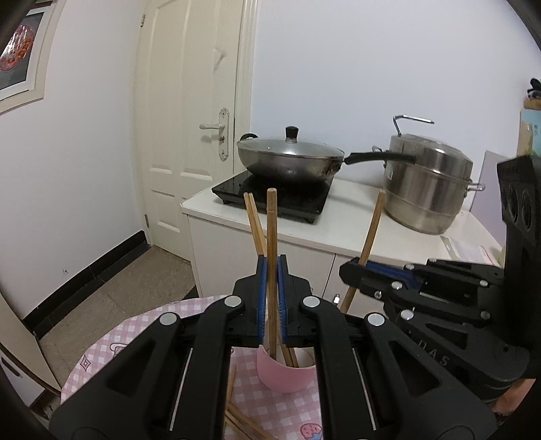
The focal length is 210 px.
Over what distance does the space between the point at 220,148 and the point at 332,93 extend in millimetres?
576

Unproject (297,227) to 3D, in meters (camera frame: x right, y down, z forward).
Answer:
(0.055, 0.042, 0.458)

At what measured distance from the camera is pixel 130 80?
995mm

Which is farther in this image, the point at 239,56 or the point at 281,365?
the point at 239,56

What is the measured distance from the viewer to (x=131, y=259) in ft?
4.387

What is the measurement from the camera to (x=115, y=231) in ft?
4.113

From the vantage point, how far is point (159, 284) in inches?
46.11

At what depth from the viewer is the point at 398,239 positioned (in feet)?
1.401

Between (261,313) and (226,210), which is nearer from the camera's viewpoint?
(261,313)

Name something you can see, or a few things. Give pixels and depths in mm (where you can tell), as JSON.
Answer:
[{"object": "wooden chopstick", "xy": [271, 220]}, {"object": "steel steamer pot", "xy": [426, 186], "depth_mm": 413}, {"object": "black induction cooker", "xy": [293, 198], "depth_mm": 503}, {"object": "lidded wok", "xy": [291, 159], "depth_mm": 476}, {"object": "pink cup", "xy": [287, 376], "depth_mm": 156}, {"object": "white cabinet", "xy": [304, 230], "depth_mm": 450}]

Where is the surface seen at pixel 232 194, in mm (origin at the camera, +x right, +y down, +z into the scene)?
(-95, -35, 502)

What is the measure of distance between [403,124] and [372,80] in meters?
0.206

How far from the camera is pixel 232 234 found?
0.484 metres

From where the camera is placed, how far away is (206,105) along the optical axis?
35.79 inches

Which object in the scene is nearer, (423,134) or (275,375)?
(275,375)

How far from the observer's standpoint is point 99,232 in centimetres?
111.6

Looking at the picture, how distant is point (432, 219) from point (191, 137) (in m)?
1.101

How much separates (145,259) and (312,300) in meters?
1.678
